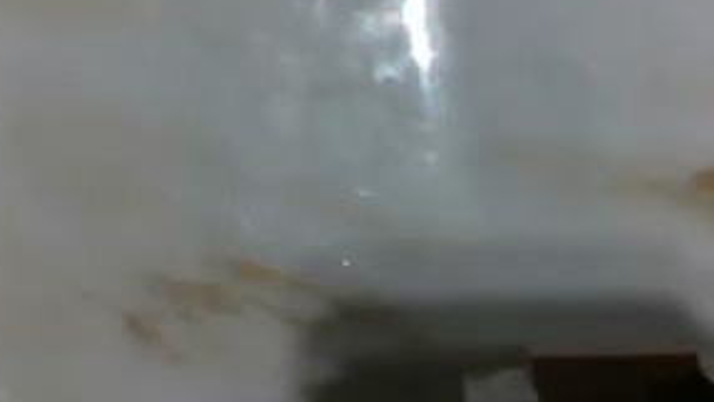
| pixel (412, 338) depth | 282 mm. |
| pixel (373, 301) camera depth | 282 mm. |
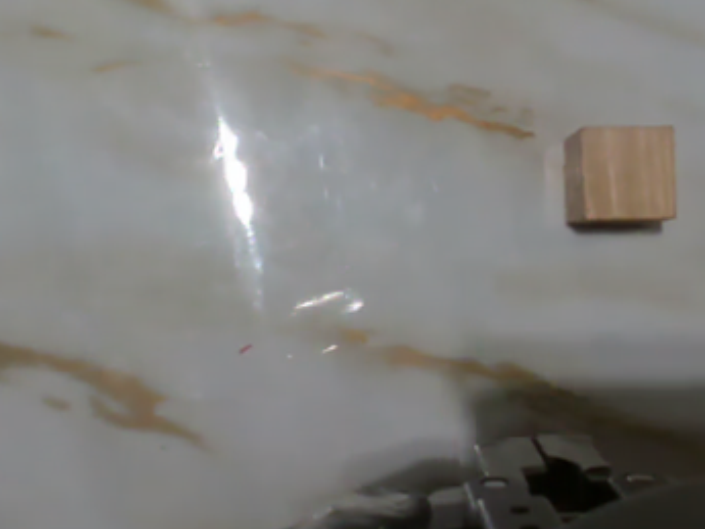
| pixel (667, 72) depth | 322 mm. |
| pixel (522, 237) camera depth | 321 mm. |
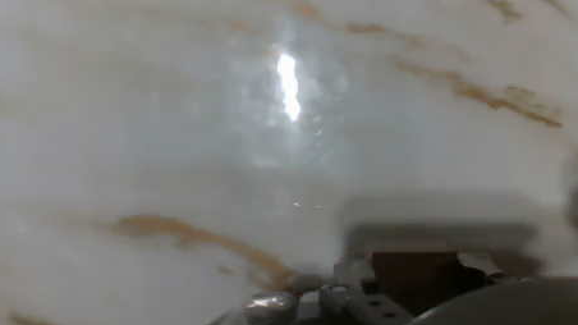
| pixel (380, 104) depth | 295 mm. |
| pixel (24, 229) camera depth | 303 mm. |
